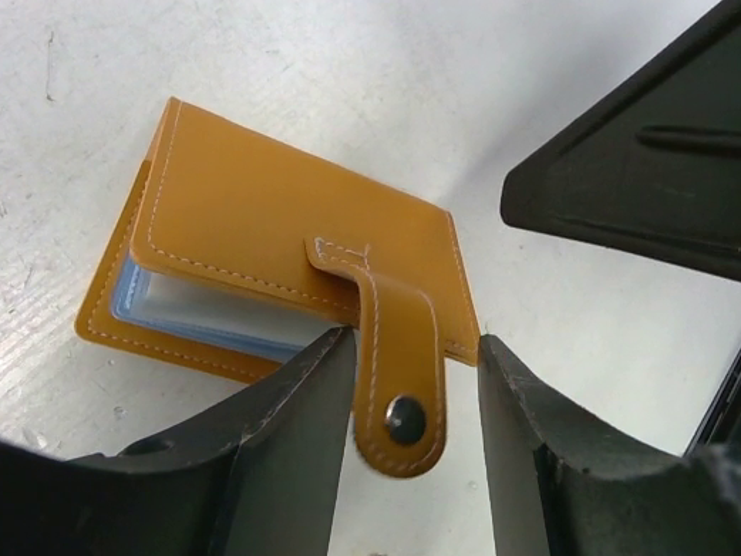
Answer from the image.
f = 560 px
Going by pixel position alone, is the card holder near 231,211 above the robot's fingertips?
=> yes
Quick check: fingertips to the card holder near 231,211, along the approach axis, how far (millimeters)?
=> 24
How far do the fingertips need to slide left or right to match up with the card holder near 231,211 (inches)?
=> left: 1.9
